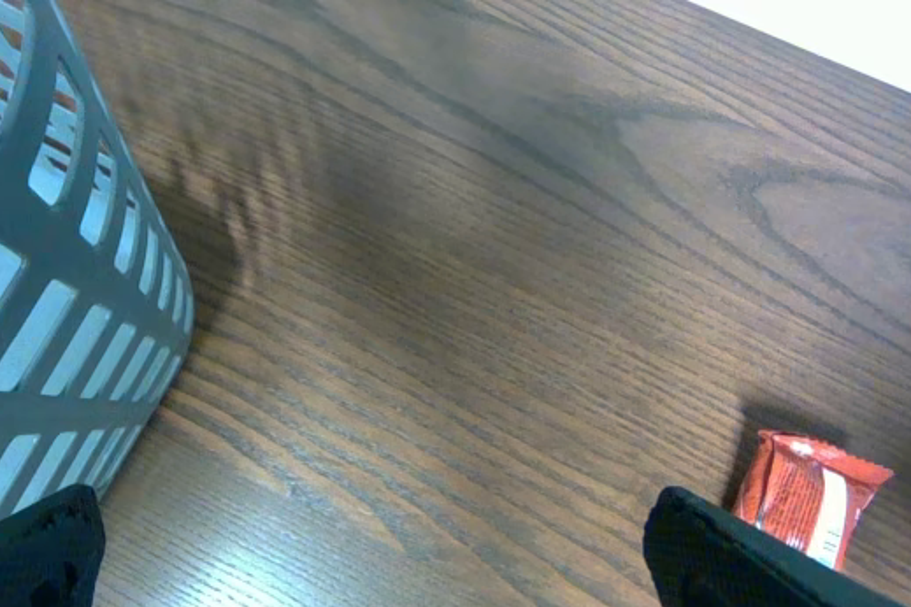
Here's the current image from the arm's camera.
how far is the orange wrapper at pixel <811, 485> off the gripper centerline, left or right? Tell me briefly.
Roughly 19.1 cm right.
Along the direction of approach, how far does the orange wrapper at pixel <811, 485> lie ahead of the tips? Answer in a sentence.
The orange wrapper at pixel <811, 485> is 11.7 cm ahead.
